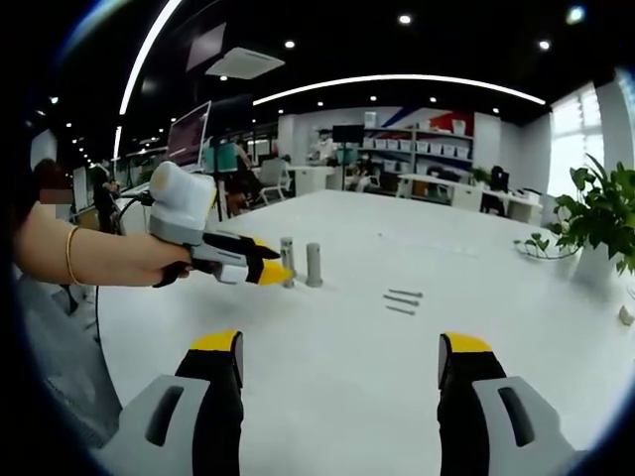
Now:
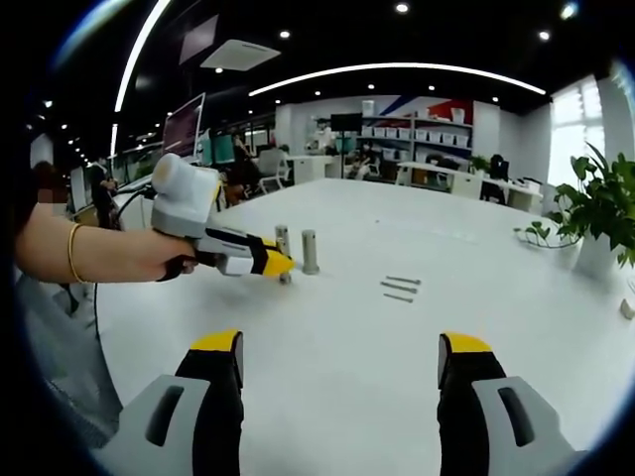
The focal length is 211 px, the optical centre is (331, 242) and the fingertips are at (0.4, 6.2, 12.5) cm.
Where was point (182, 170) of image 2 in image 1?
[179, 178]
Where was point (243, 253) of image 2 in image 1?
[238, 262]
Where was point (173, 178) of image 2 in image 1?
[170, 186]
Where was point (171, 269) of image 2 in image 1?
[168, 274]
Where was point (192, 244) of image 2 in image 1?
[189, 251]
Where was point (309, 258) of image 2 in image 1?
[313, 271]
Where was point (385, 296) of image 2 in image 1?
[387, 308]
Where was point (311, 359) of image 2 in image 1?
[312, 368]
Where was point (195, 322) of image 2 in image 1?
[194, 326]
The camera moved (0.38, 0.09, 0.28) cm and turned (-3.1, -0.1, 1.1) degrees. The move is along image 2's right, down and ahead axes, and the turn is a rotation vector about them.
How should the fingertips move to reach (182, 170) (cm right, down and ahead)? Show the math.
Same point in image 1: (179, 178)
Lens distortion: too large to triangulate
Depth by eye ≈ 14.2 cm
Right of the camera ≈ -13.0 cm
Down from the camera ≈ -6.3 cm
Offset = (right, down, depth) - fingertips = (-13.0, -6.3, 14.2) - (0.4, 6.2, 12.5) = (-13.4, -12.5, 1.7) cm
Between the fingers? no
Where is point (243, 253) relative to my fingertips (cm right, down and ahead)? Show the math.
Same point in image 1: (238, 262)
Lens distortion: small
With the camera's turn undone = (238, 262) rotated by (3.1, 0.1, -1.1) degrees = (239, 252)
Disparity in x = 239 - 243 = -4 px, too small to triangulate
Depth by eye ≈ 21.1 cm
Right of the camera ≈ -9.3 cm
Down from the camera ≈ 1.2 cm
Offset = (right, down, depth) - fingertips = (-9.3, 1.2, 21.1) - (0.4, 6.2, 12.5) = (-9.7, -5.0, 8.6) cm
Between the fingers? no
